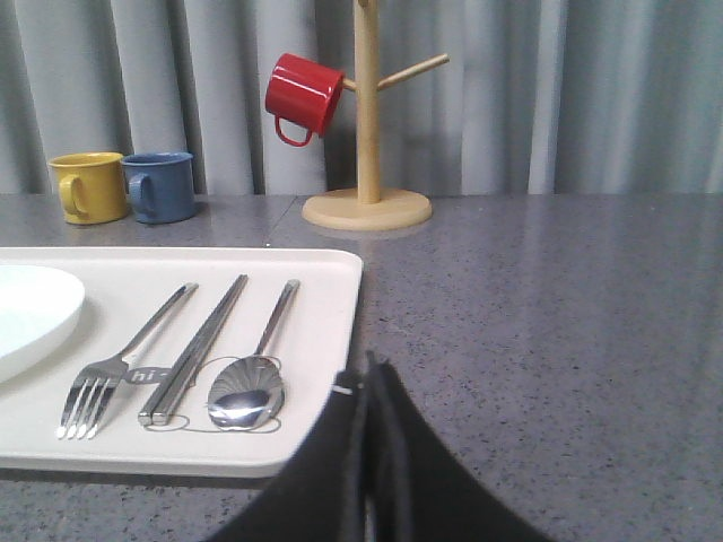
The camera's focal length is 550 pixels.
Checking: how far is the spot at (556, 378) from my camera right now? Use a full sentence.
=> From the lens, the spot at (556, 378) is about 313mm away.
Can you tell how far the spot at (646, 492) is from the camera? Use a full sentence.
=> Looking through the camera, the spot at (646, 492) is about 233mm away.
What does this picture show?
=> It shows cutlery and a white dish on a pale tray, with colourful mugs and a wooden mug stand behind on a dark countertop.
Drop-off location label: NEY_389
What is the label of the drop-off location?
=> The drop-off location label is NEY_389.
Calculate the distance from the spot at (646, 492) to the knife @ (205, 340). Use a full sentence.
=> Between the spot at (646, 492) and the knife @ (205, 340), the distance is 252mm.
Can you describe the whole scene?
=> A pale tray holding a fork, a knife, a spoon and part of a white dish sits on a dark speckled surface. Behind it are a yellow mug, a blue mug and a wooden stand with a red mug hanging from it. A grey curtain-like backdrop fills the background.
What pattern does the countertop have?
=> It has a fine speckled pattern.
